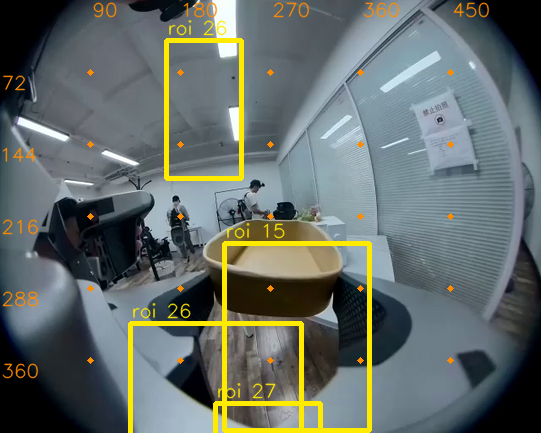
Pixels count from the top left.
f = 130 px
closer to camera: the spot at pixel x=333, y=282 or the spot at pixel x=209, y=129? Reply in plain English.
The spot at pixel x=333, y=282 and the spot at pixel x=209, y=129 differ in depth, and the closer of them is the spot at pixel x=333, y=282.
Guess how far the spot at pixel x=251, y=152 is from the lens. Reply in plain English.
In camera coordinates, the spot at pixel x=251, y=152 has a depth of 12.9 ft.
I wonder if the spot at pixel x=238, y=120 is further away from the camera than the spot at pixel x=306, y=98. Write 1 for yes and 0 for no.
1
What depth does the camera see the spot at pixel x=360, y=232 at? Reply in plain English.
From the lens, the spot at pixel x=360, y=232 is about 4.5 ft away.
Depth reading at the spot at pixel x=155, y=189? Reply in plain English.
In this image, the depth of the spot at pixel x=155, y=189 is roughly 12.3 ft.
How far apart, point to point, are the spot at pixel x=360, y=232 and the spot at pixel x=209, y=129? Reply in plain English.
As the crow flies, the spot at pixel x=360, y=232 to the spot at pixel x=209, y=129 is 15.3 ft.
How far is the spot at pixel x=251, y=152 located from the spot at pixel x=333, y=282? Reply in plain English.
In the real scene, the spot at pixel x=251, y=152 and the spot at pixel x=333, y=282 are separated by 14.5 ft, point to point.
